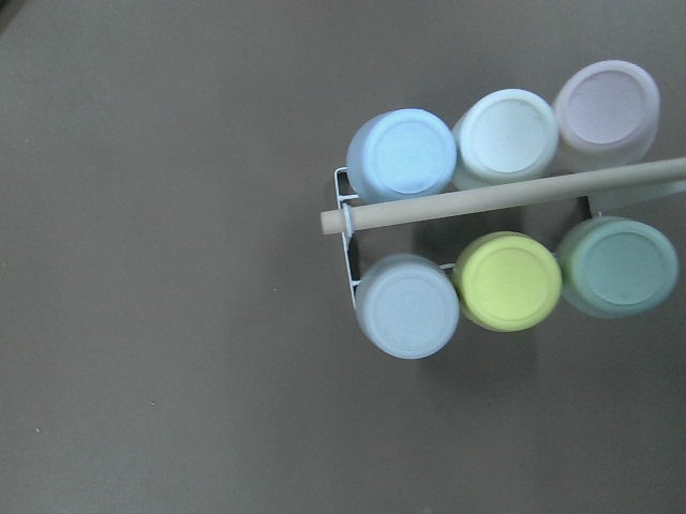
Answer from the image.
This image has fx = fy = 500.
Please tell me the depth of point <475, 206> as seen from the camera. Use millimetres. 284 mm
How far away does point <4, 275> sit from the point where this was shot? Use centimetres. 45.9 cm
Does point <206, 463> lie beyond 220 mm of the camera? Yes
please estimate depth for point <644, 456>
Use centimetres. 44.0 cm
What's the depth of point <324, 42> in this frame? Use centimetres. 46.4 cm
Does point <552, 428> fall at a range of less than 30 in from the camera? Yes
